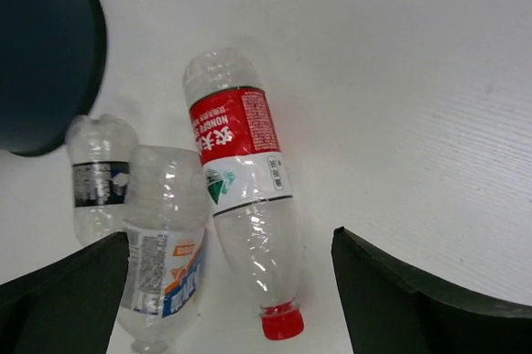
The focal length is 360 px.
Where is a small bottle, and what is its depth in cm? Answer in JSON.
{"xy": [247, 183], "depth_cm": 26.3}
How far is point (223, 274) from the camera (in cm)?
33.1
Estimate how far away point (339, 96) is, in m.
0.293
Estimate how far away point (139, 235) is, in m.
0.292
